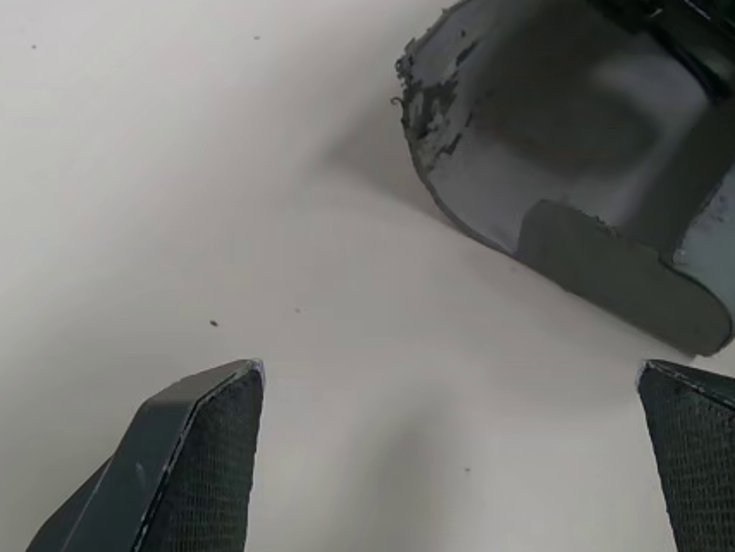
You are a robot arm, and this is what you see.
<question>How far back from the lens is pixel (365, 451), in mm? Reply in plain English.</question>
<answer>The distance between the lens and pixel (365, 451) is 155mm.</answer>
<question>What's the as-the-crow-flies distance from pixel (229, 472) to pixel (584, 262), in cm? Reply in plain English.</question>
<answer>A straight line from pixel (229, 472) to pixel (584, 262) would be 10.9cm long.</answer>
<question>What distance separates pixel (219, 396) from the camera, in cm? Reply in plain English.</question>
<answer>Pixel (219, 396) appears at a camera distance of 8.3cm.</answer>
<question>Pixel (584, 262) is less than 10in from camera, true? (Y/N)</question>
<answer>Y.</answer>
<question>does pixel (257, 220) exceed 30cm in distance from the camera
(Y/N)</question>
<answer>N.</answer>
